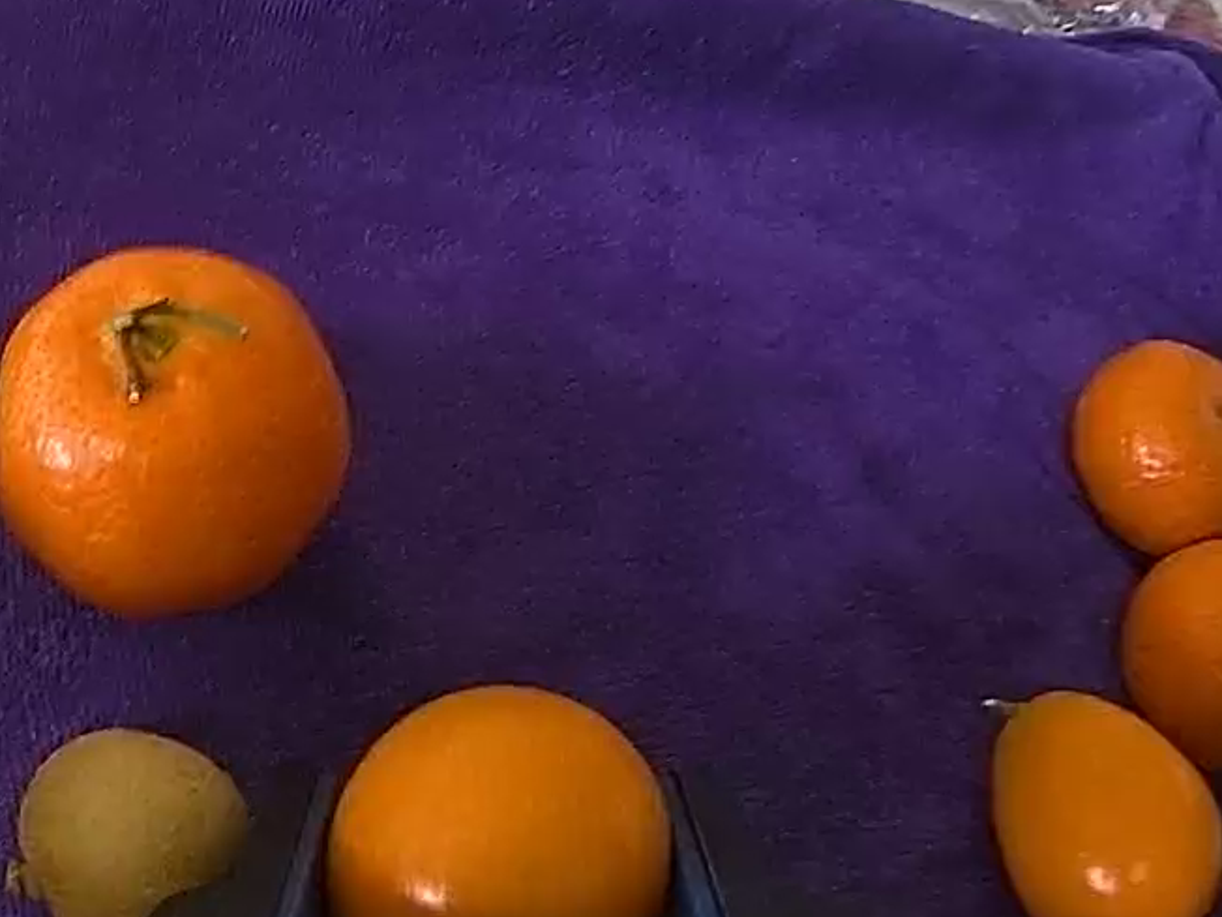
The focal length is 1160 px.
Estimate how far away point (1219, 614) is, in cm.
16.2
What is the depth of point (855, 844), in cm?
14.8
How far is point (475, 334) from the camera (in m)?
0.18
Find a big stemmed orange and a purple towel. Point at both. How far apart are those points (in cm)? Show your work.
Big stemmed orange: at (167, 434), depth ≈ 11.4 cm
Purple towel: at (514, 252), depth ≈ 18.8 cm
Gap across the image ≈ 5.0 cm
Depth gap = 18.8 − 11.4 = 7.4 cm
Distance = √(gap across the image² + depth gap²) = √(5.0² + 7.4²) = 8.9 cm
